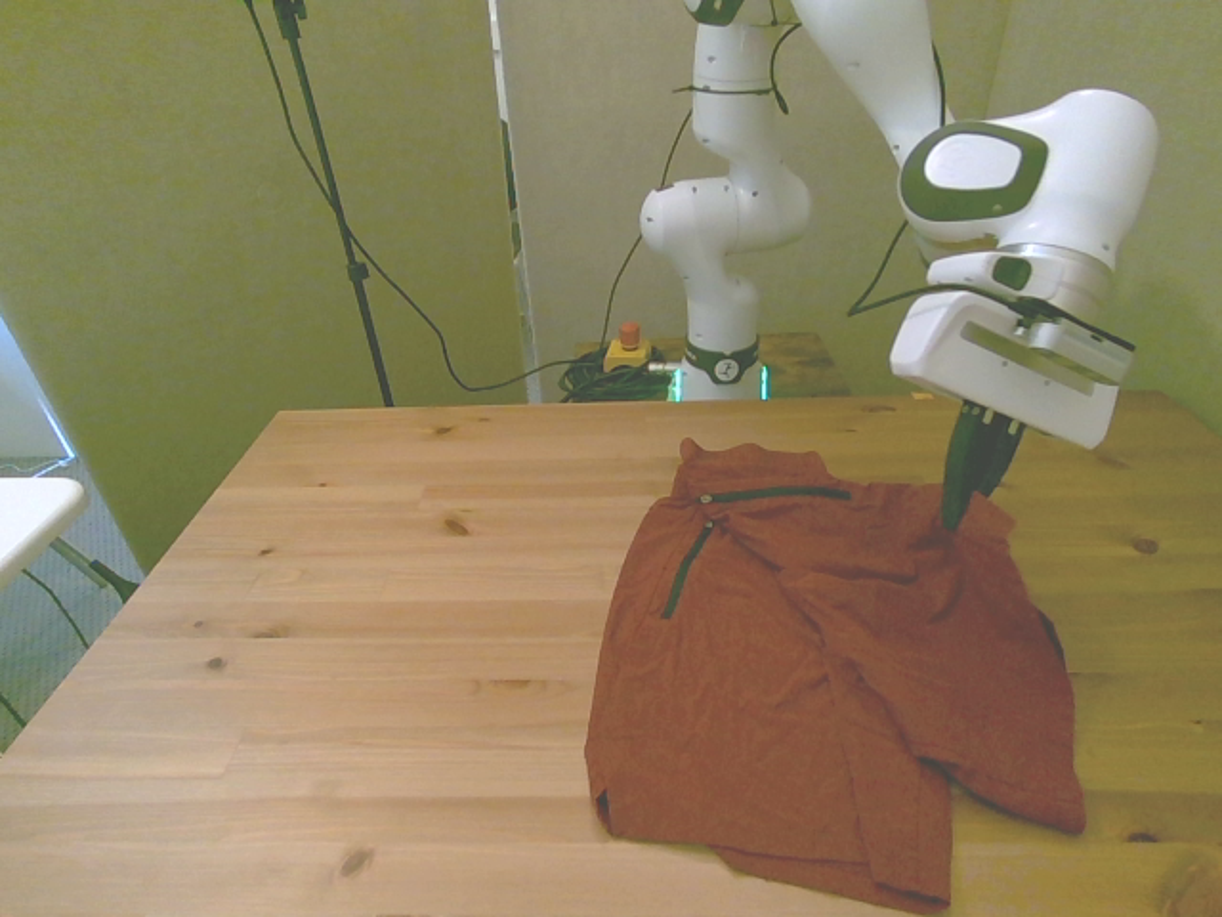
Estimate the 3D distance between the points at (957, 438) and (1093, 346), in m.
0.126
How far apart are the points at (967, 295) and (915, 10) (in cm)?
30.9
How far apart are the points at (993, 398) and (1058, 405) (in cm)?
6.1
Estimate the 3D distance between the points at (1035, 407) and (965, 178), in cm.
18.8
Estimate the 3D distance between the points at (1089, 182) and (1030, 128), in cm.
6.4
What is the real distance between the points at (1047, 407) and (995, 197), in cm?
16.8
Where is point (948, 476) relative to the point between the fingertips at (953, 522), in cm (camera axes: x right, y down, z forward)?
-0.4, -3.7, 0.1
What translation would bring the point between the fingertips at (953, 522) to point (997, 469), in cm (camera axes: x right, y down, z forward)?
3.0, -4.4, -1.1
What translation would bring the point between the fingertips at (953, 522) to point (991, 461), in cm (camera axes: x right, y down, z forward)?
2.4, -5.0, -1.4
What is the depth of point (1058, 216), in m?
0.558
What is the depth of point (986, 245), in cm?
63.9
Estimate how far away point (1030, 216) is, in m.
0.570
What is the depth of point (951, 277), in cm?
56.6
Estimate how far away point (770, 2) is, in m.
0.812
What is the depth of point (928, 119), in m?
0.719
